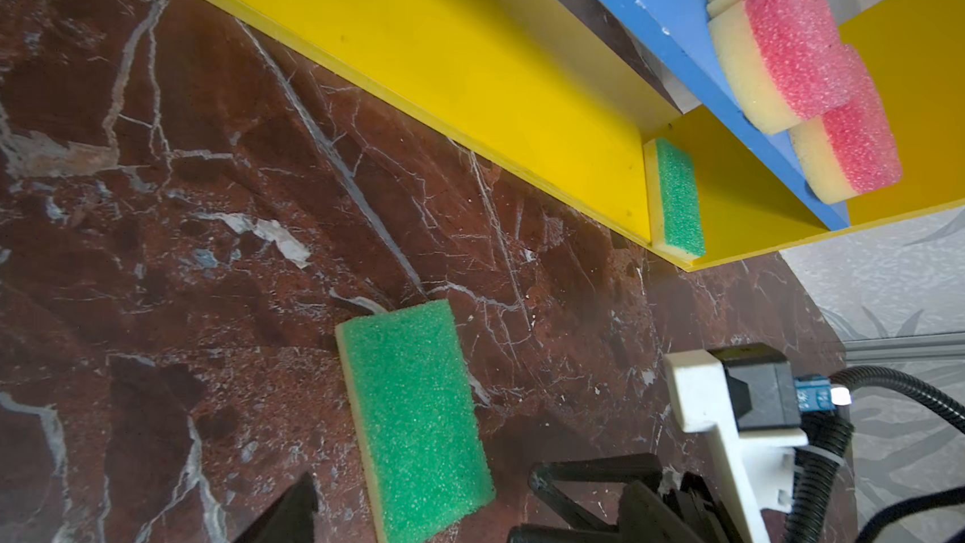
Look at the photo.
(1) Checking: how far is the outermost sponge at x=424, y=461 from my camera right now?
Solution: 21.5 cm
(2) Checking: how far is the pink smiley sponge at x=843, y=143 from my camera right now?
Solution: 25.9 cm
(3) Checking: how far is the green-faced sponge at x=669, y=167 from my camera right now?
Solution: 40.7 cm
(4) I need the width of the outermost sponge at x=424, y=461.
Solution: 7.0 cm
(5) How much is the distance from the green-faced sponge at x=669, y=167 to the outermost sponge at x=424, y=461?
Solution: 37.5 cm
